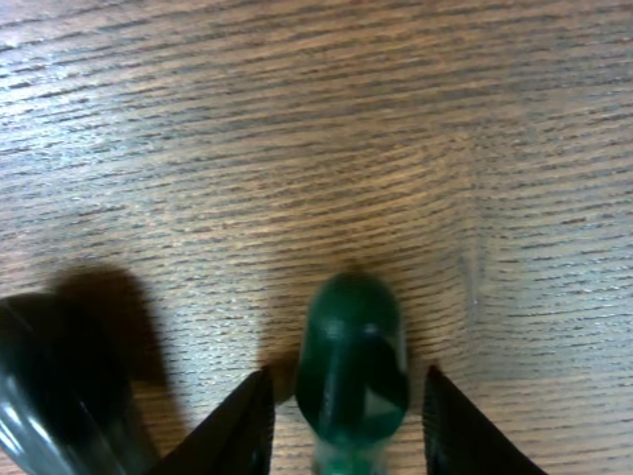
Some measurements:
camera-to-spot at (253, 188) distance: 8.1 cm
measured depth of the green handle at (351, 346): 7.8 cm
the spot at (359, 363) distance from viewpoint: 7.9 cm
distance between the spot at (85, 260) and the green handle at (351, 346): 5.7 cm
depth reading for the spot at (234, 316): 9.3 cm
